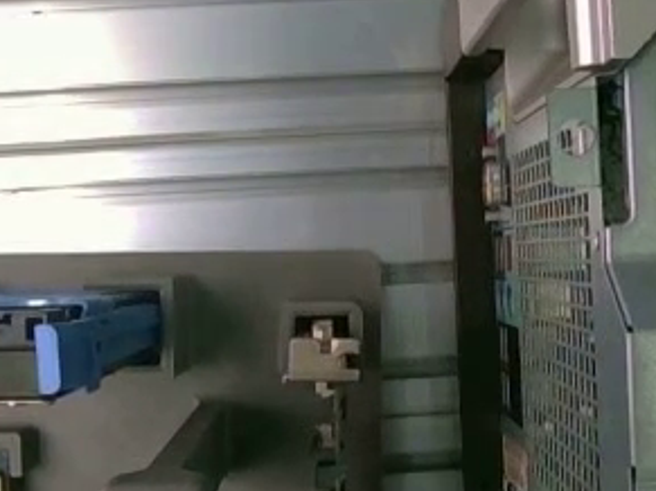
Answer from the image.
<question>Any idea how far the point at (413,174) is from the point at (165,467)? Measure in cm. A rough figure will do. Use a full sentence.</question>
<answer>Between the point at (413,174) and the point at (165,467), the distance is 17 cm.</answer>
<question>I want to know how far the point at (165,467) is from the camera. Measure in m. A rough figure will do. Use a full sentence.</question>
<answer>The distance between the lens and the point at (165,467) is 0.24 m.</answer>
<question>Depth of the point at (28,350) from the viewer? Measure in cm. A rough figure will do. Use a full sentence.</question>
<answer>From where the picture was taken, the point at (28,350) is about 21 cm away.</answer>
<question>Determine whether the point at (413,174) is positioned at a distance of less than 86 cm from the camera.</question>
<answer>Yep</answer>
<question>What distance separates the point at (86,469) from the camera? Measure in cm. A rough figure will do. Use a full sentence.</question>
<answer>In this image, the depth of the point at (86,469) is roughly 36 cm.</answer>
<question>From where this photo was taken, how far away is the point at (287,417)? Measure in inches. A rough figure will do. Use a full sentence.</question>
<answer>The point at (287,417) lies at roughly 14 in from the camera.</answer>
